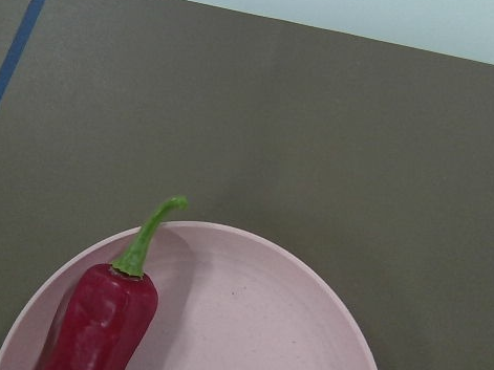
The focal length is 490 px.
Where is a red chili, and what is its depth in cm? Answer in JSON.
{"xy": [109, 312], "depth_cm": 24.0}
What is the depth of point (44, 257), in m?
0.298
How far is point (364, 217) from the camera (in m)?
0.278
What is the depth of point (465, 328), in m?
0.258
